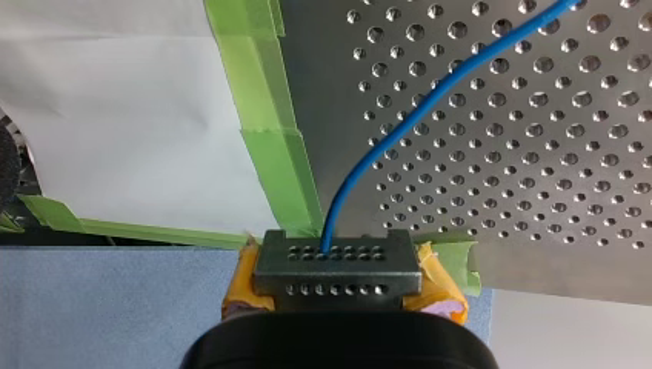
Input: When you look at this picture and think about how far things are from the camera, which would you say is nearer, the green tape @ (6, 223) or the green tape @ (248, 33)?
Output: the green tape @ (248, 33)
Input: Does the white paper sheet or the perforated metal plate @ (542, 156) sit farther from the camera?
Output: the white paper sheet
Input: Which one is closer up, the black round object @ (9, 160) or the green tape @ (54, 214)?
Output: the black round object
